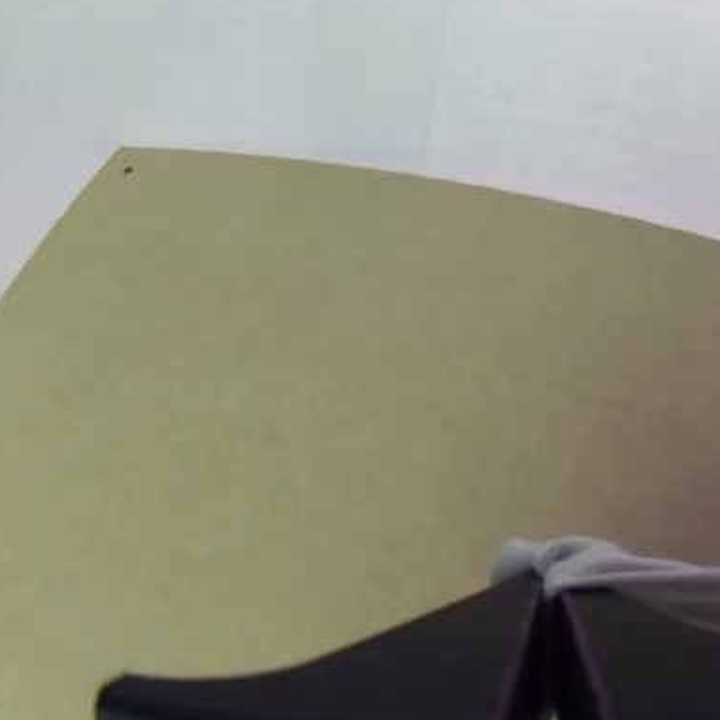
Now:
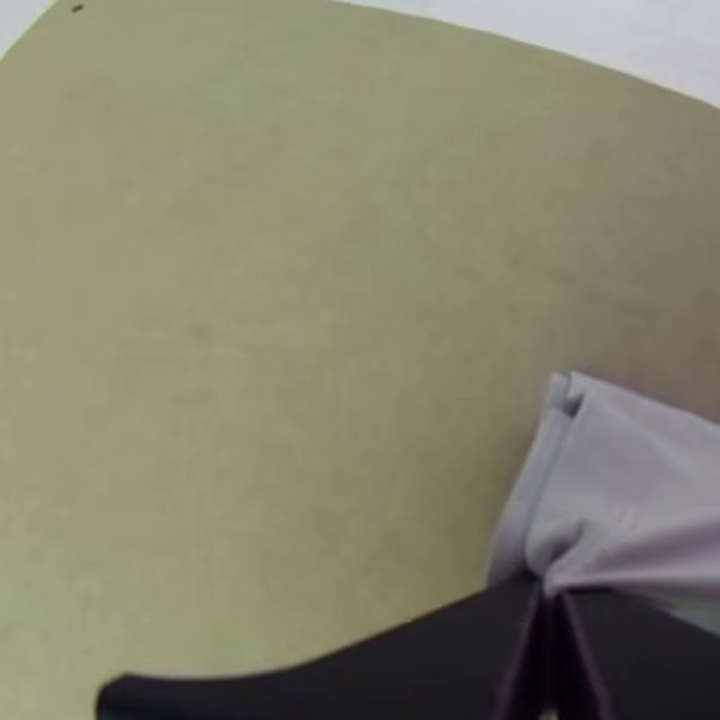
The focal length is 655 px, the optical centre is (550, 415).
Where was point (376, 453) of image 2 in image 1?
[422, 527]
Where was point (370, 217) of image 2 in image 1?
[401, 347]
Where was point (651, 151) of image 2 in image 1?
[624, 275]
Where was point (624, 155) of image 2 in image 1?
[602, 281]
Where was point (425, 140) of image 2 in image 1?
[439, 282]
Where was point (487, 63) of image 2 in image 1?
[483, 212]
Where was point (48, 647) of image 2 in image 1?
hidden
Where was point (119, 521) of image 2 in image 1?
[215, 586]
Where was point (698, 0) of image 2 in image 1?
[651, 139]
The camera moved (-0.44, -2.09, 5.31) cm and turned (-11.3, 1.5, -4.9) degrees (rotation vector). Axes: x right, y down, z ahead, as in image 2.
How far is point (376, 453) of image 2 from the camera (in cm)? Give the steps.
Same point in image 1: (422, 527)
Lens distortion: small
Corrected for the turn = (422, 527) rotated by (11.3, -1.5, 4.9) degrees = (402, 385)
Parallax in y = 385 − 453 = -68 px
Pixels from centre = 385 − 415 = -30 px
Depth = (focal length × move down − pixels from centre × move ahead) / parallax = (655 × (-2.09) − (-30) × 5.31) / (-68) = (-1368.95 − (-159.3)) / (-68) = -1209.65 / (-68) = 17.8 cm
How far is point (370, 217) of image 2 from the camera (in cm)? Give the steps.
Same point in image 1: (401, 347)
Lens distortion: too large to triangulate
Depth by eye ≈ 21.6 cm
